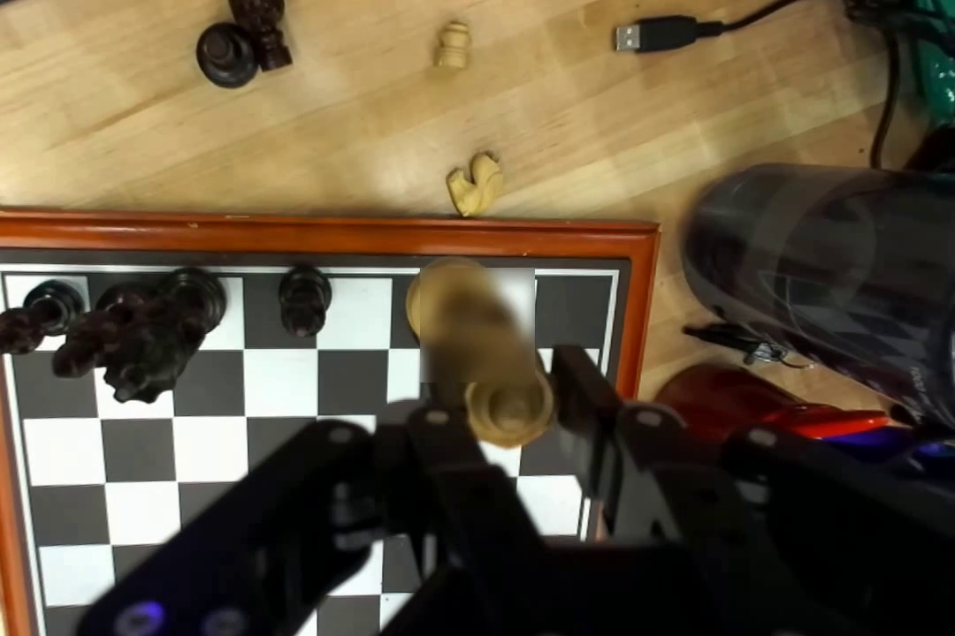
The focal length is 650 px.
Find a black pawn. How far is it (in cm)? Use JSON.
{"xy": [225, 56], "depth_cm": 30.9}
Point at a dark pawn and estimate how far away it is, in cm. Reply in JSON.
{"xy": [304, 285], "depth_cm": 32.7}
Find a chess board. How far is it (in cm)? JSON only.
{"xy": [108, 469], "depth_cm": 36.0}
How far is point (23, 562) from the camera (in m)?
0.37
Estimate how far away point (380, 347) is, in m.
0.35
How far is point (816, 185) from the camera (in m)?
0.29
